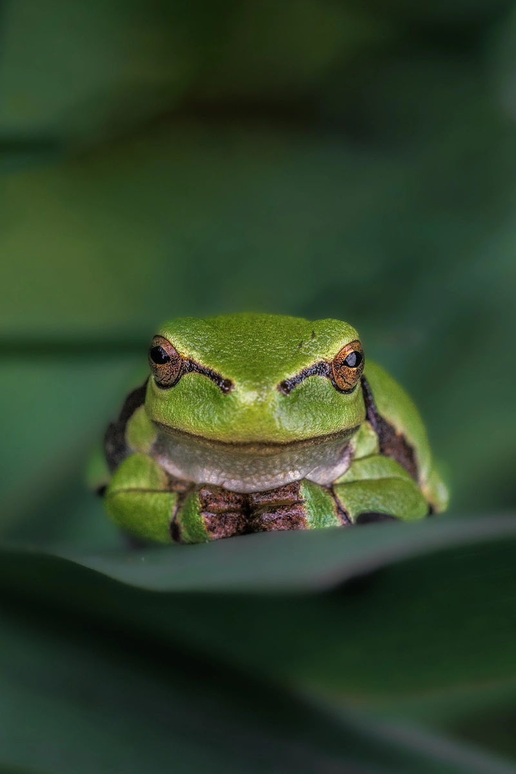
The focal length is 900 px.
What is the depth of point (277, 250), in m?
0.085
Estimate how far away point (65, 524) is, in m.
0.076
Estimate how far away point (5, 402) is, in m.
0.078
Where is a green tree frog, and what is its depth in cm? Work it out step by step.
Pixel: (264, 434)
Endpoints: (107, 434), (425, 434)
Apparent span = 425 - 107 = 318 px
Real span ≈ 2.2 cm
Distance = focal length * real span / apparent span = 900 * 2.2 / 318 = 6.2 cm
